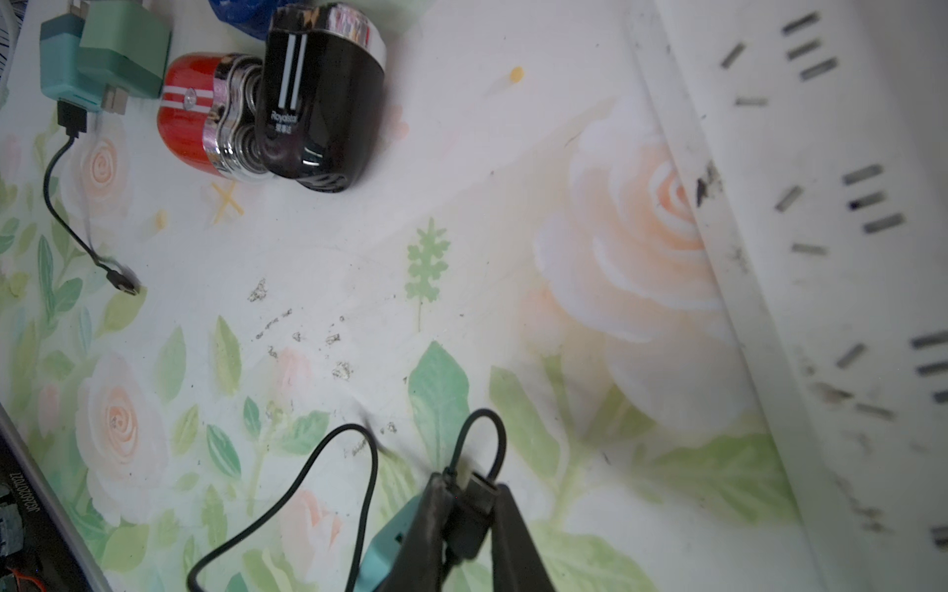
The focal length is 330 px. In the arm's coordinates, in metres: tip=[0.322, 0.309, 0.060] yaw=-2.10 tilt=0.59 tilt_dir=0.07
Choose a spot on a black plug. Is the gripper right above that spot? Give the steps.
Black plug: pixel (469, 518)
Spot straight below the gripper: (467, 499)
Offset right in the image ~ 0.002 m
Offset up in the image ~ -0.002 m
Image right, in the arm's axes = (cos(yaw), sin(yaw)) = (cos(-2.10), sin(-2.10)) = (-0.505, -0.863)
Image up, in the arm's axes = (-sin(yaw), cos(yaw)) = (0.863, -0.505)
Move = offset right * image right + offset up * image up = 0.002 * (-0.505, -0.863) + (-0.002) * (0.863, -0.505) = (-0.003, -0.001) m
Target = tip + move = (0.322, 0.309) + (-0.003, -0.001) = (0.319, 0.308) m
Distance to move = sqrt((-0.003)**2 + (-0.001)**2) = 0.003 m
Lined up (within 0.02 m)? 0.003 < 0.02, so yes
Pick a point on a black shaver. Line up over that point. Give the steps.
Black shaver: pixel (323, 103)
Spot straight below the gripper: (467, 499)
Offset right in the image ~ -0.075 m
Offset up in the image ~ 0.134 m
Image right, in the arm's axes = (cos(yaw), sin(yaw)) = (cos(-2.10), sin(-2.10)) = (-0.505, -0.863)
Image up, in the arm's axes = (-sin(yaw), cos(yaw)) = (0.863, -0.505)
Move = offset right * image right + offset up * image up = -0.075 * (-0.505, -0.863) + 0.134 * (0.863, -0.505) = (0.154, -0.003) m
Target = tip + move = (0.322, 0.309) + (0.154, -0.003) = (0.476, 0.306) m
Distance to move = sqrt(0.154**2 + (-0.003)**2) = 0.154 m
Lined up already (within 0.02 m)? 0.154 >= 0.02, so no
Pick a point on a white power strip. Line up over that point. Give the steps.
White power strip: pixel (820, 282)
Spot straight below the gripper: (467, 499)
Offset right in the image ~ 0.090 m
Offset up in the image ~ 0.058 m
Image right, in the arm's axes = (cos(yaw), sin(yaw)) = (cos(-2.10), sin(-2.10)) = (-0.505, -0.863)
Image up, in the arm's axes = (-sin(yaw), cos(yaw)) = (0.863, -0.505)
Move = offset right * image right + offset up * image up = 0.090 * (-0.505, -0.863) + 0.058 * (0.863, -0.505) = (0.005, -0.107) m
Target = tip + move = (0.322, 0.309) + (0.005, -0.107) = (0.327, 0.202) m
Distance to move = sqrt(0.005**2 + (-0.107)**2) = 0.107 m
Lined up already (within 0.02 m)? 0.107 >= 0.02, so no
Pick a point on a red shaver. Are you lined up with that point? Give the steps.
Red shaver: pixel (187, 112)
Spot straight below the gripper: (467, 499)
Offset right in the image ~ -0.156 m
Offset up in the image ~ 0.143 m
Image right, in the arm's axes = (cos(yaw), sin(yaw)) = (cos(-2.10), sin(-2.10)) = (-0.505, -0.863)
Image up, in the arm's axes = (-sin(yaw), cos(yaw)) = (0.863, -0.505)
Move = offset right * image right + offset up * image up = -0.156 * (-0.505, -0.863) + 0.143 * (0.863, -0.505) = (0.202, 0.062) m
Target = tip + move = (0.322, 0.309) + (0.202, 0.062) = (0.524, 0.371) m
Distance to move = sqrt(0.202**2 + 0.062**2) = 0.211 m
Lined up (within 0.02 m)? 0.211 >= 0.02, so no
